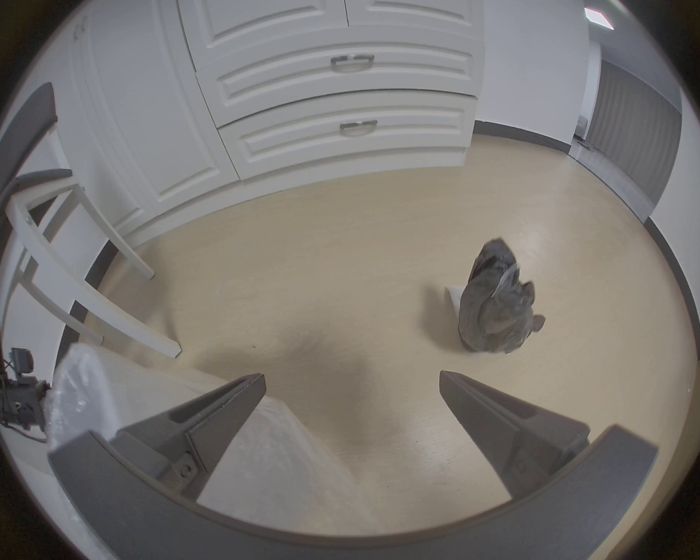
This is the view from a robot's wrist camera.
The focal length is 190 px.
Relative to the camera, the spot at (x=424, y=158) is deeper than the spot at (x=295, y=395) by 32.5 cm.
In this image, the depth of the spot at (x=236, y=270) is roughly 40.9 cm.
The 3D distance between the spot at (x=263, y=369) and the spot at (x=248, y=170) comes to 58.1 cm.
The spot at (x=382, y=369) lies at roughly 25.8 cm from the camera.
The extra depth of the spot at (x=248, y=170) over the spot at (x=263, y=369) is 24.4 cm.
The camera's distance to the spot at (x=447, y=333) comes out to 27.5 cm.
